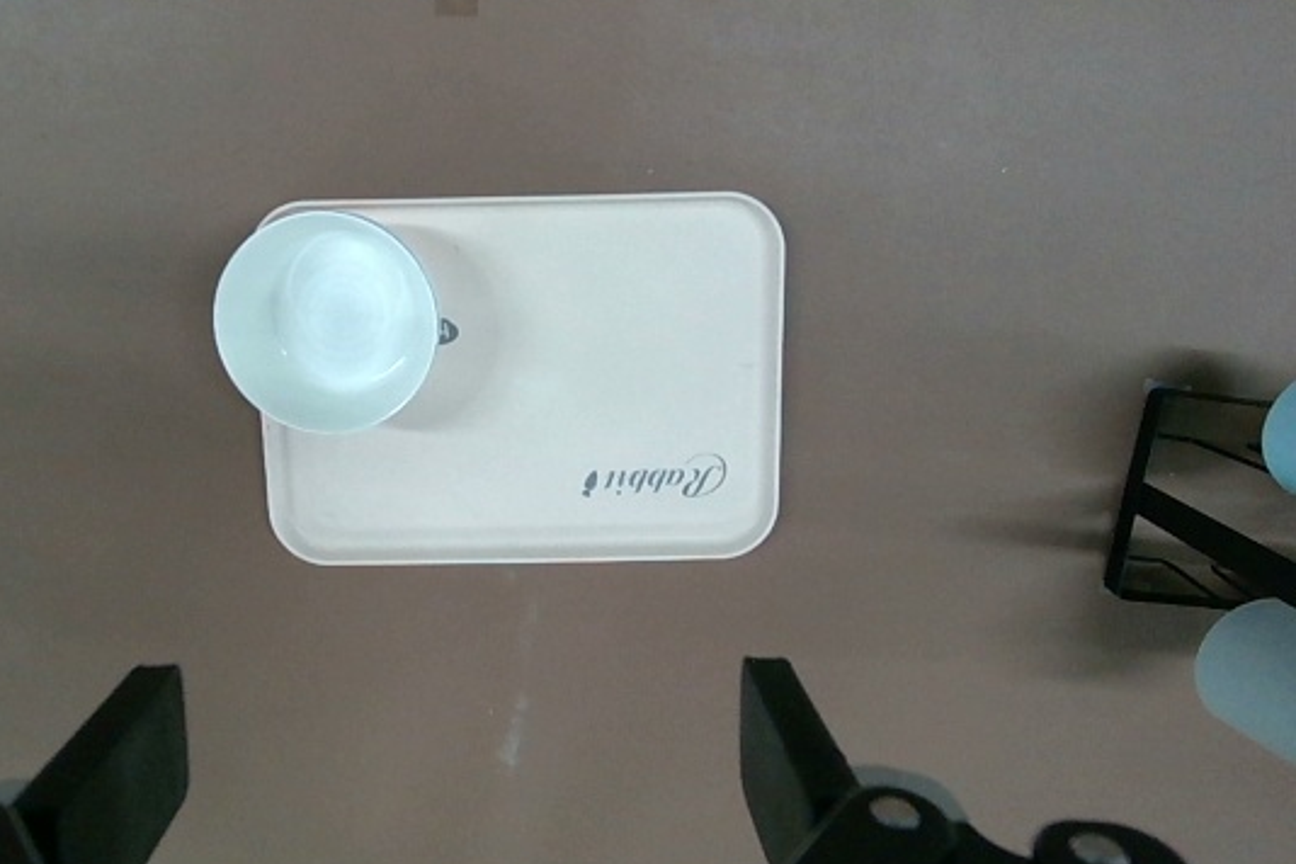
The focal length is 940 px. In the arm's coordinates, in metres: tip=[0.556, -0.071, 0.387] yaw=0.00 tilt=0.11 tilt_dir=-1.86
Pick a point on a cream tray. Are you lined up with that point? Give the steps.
Cream tray: pixel (569, 435)
Where the gripper would land: (530, 297)
Error right in the picture ≈ 0.021 m
Error up in the picture ≈ -0.084 m
Picture right, in the arm's axes = (cos(yaw), sin(yaw)) = (cos(0.00), sin(0.00)) = (1.000, 0.000)
Picture up, in the arm's axes = (-sin(yaw), cos(yaw)) = (0.000, 1.000)
Move = error right × picture right + error up × picture up = 0.021 × (1.000, 0.000) + (-0.084) × (0.000, 1.000) = (0.021, -0.084) m
Target = tip + move = (0.556, -0.071) + (0.021, -0.084) = (0.577, -0.155) m
Distance to move = √(0.021² + (-0.084)²) = 0.087 m
Lined up (within 0.02 m)? 0.087 ≥ 0.02, so no
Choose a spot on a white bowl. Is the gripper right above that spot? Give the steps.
White bowl: pixel (328, 316)
Where the gripper would land: (530, 297)
Error right in the picture ≈ -0.114 m
Error up in the picture ≈ -0.005 m
Picture right, in the arm's axes = (cos(yaw), sin(yaw)) = (cos(0.00), sin(0.00)) = (1.000, 0.000)
Picture up, in the arm's axes = (-sin(yaw), cos(yaw)) = (0.000, 1.000)
Move = error right × picture right + error up × picture up = -0.114 × (1.000, 0.000) + (-0.005) × (0.000, 1.000) = (-0.114, -0.005) m
Target = tip + move = (0.556, -0.071) + (-0.114, -0.005) = (0.442, -0.076) m
Distance to move = √((-0.114)² + (-0.005)²) = 0.114 m
Lined up (within 0.02 m)? 0.114 ≥ 0.02, so no
